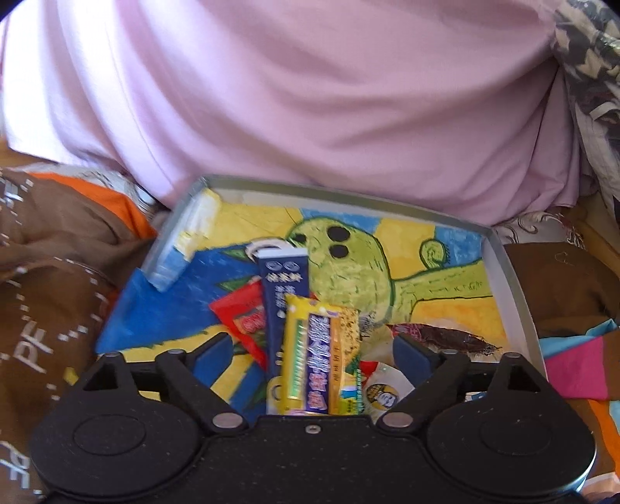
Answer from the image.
Report the depth difference of pixel 314,74 with respect to pixel 368,383. Use meters. Roughly 0.055 m farther from the camera.
Report the depth difference of pixel 502,328 with respect to pixel 474,428. Use meters. Roughly 0.197 m farther from the camera.
Report the point-to-point distance between pixel 561,272 and pixel 477,285. Use meters. Somewhere around 0.114 m.
